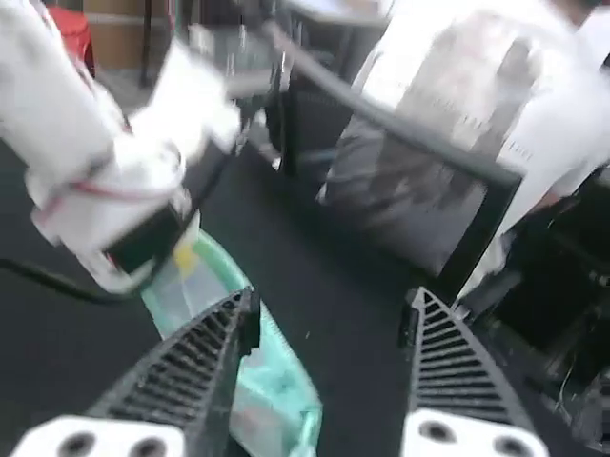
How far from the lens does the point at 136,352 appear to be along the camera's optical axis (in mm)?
367

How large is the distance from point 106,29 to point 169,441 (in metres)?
2.418

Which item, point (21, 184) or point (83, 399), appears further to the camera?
point (21, 184)

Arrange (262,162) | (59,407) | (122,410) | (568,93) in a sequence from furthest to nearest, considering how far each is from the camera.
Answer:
(262,162) → (568,93) → (59,407) → (122,410)

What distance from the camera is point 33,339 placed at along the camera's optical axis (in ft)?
1.163

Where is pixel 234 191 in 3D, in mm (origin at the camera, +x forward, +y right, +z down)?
(579, -86, -40)

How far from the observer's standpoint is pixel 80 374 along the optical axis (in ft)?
1.129

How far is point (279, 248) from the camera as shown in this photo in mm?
516

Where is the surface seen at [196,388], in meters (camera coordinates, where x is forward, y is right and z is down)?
(0.089, -0.021, 0.034)

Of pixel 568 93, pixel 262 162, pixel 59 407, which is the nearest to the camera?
pixel 59 407

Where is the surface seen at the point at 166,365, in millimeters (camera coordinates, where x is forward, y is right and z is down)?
(93, -29, 31)

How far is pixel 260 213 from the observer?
556mm

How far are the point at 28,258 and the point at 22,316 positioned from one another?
0.233ft

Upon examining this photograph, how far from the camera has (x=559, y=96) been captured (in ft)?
1.459

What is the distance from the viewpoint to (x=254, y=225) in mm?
535

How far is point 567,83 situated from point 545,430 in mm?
347

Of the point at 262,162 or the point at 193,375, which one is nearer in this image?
the point at 193,375

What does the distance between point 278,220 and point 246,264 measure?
0.095 meters

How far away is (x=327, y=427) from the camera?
1.192 ft

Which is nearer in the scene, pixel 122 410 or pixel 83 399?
pixel 122 410

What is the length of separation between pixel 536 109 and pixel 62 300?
19.55 inches

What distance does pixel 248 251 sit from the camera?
1.628 ft

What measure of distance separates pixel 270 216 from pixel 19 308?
0.938ft
